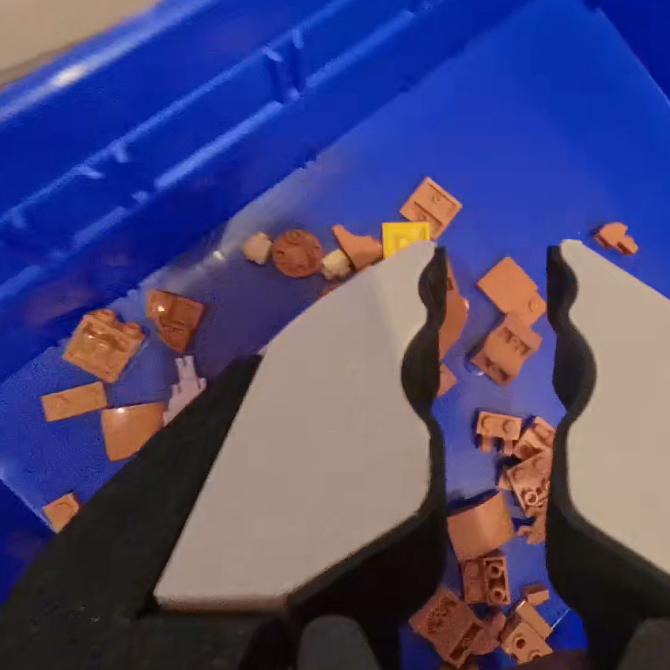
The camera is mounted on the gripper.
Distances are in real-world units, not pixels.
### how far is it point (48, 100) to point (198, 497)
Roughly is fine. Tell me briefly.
About 0.08 meters.

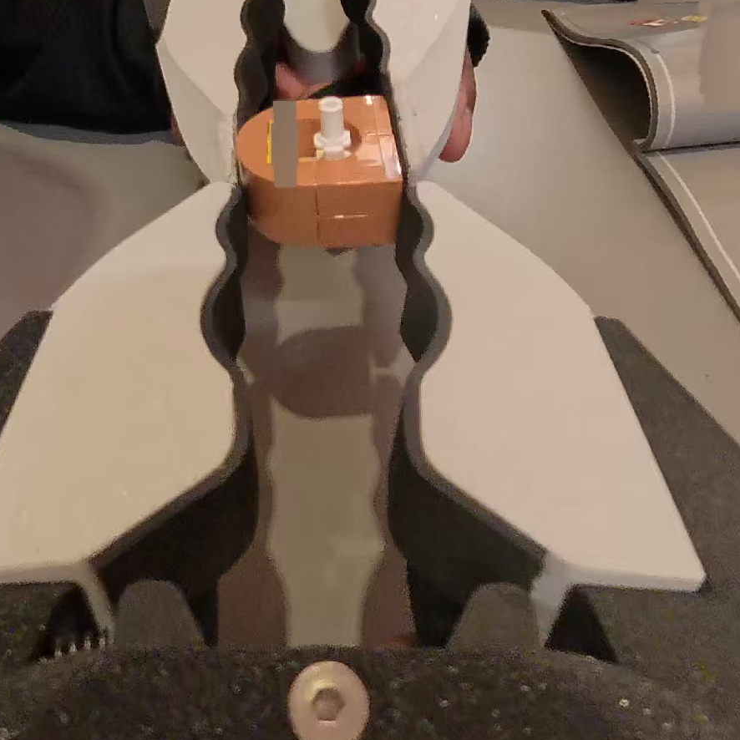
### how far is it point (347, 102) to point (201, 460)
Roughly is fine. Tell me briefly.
About 0.09 meters.

